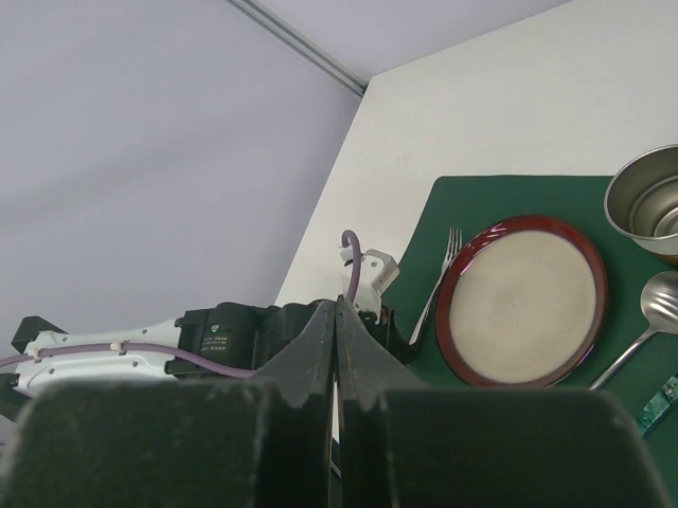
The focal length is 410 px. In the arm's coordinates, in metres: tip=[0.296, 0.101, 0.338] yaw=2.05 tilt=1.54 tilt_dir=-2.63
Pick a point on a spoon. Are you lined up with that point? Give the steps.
Spoon: pixel (660, 291)
Where the gripper would land, going straight down: (668, 440)
Gap right in the image: about 0.046 m
Gap up in the image: about 0.101 m
Image right, in the arm's axes = (cos(yaw), sin(yaw)) = (cos(2.05), sin(2.05)) = (-0.461, 0.887)
Image up, in the arm's axes = (-sin(yaw), cos(yaw)) = (-0.887, -0.461)
Move = gap right * image right + gap up * image up = 0.046 * (-0.461, 0.887) + 0.101 * (-0.887, -0.461) = (-0.111, -0.006) m
Goal = tip + move = (0.296, 0.101) + (-0.111, -0.006) = (0.185, 0.095) m
Length of the move = sqrt((-0.111)^2 + (-0.006)^2) = 0.111 m
Lined up (within 0.02 m)? 0.111 >= 0.02, so no
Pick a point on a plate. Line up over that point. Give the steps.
Plate: pixel (521, 304)
Where the gripper would land, going straight down: (668, 440)
Gap right in the image: about -0.074 m
Gap up in the image: about 0.149 m
Image right, in the arm's axes = (cos(yaw), sin(yaw)) = (cos(2.05), sin(2.05)) = (-0.461, 0.887)
Image up, in the arm's axes = (-sin(yaw), cos(yaw)) = (-0.887, -0.461)
Move = gap right * image right + gap up * image up = -0.074 * (-0.461, 0.887) + 0.149 * (-0.887, -0.461) = (-0.098, -0.134) m
Goal = tip + move = (0.296, 0.101) + (-0.098, -0.134) = (0.198, -0.033) m
Length of the move = sqrt((-0.098)^2 + (-0.134)^2) = 0.166 m
Lined up to begin with (within 0.02 m)? 0.166 >= 0.02, so no
